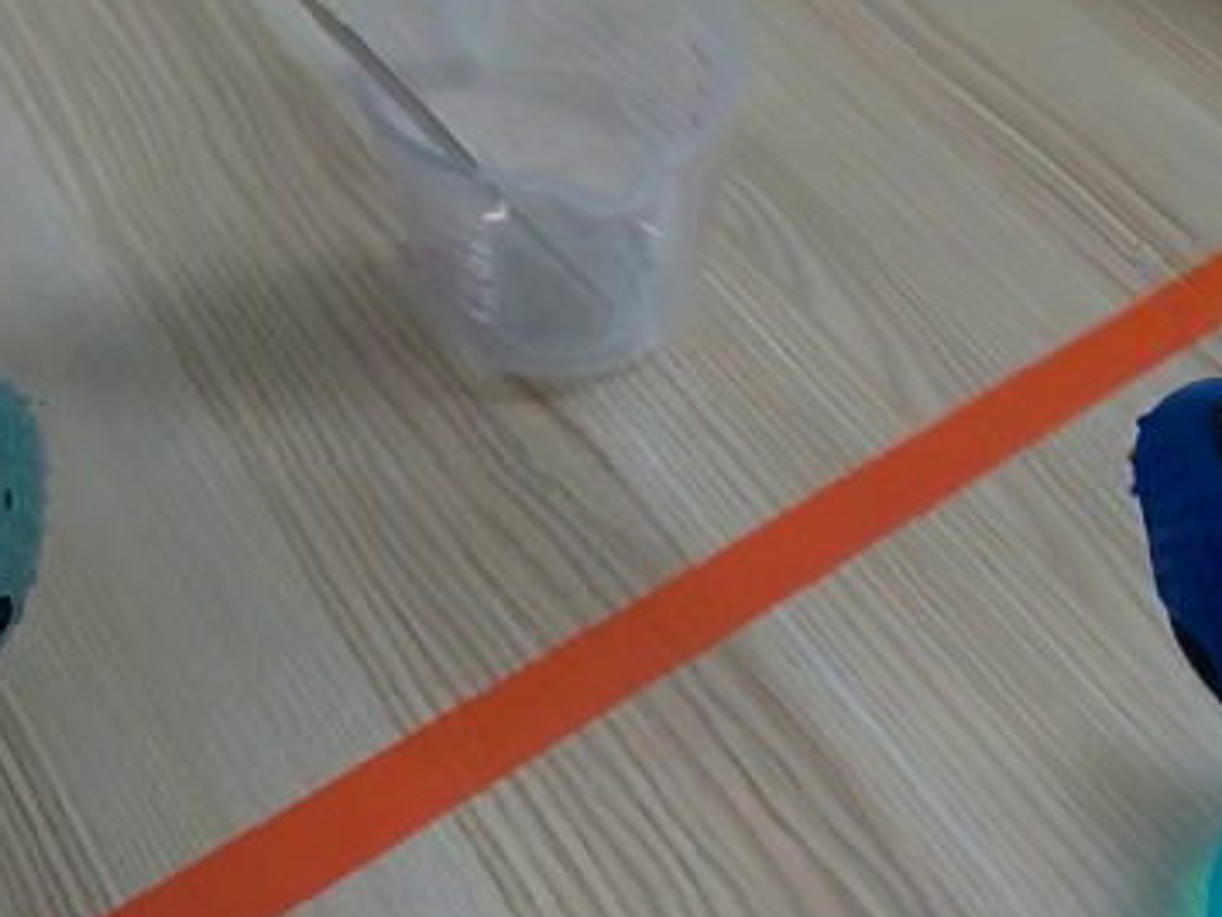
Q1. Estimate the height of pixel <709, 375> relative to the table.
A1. 0.000m

